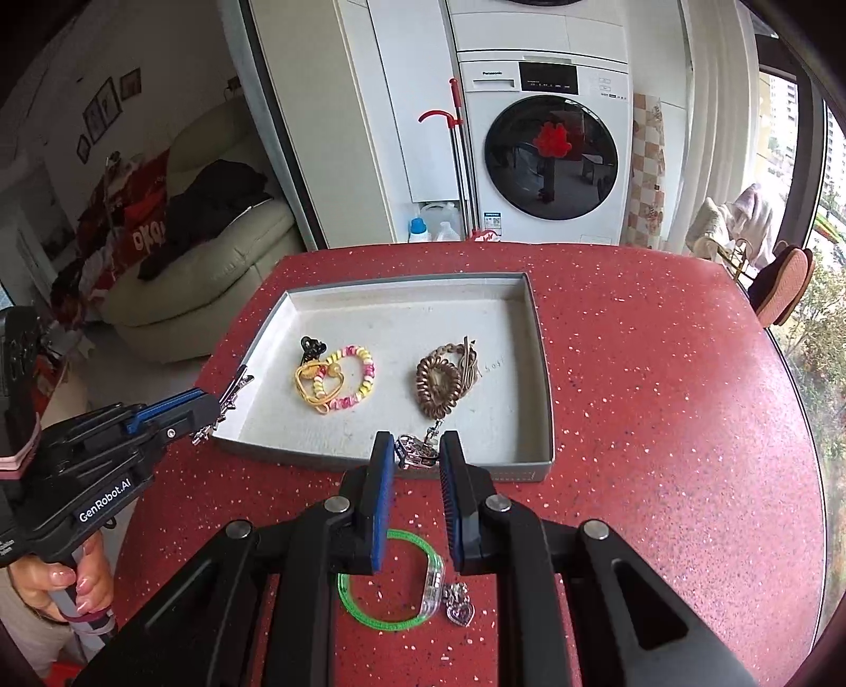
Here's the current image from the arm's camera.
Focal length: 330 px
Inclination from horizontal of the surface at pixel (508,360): 1 degree
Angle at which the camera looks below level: 45 degrees
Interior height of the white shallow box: 0.029 m
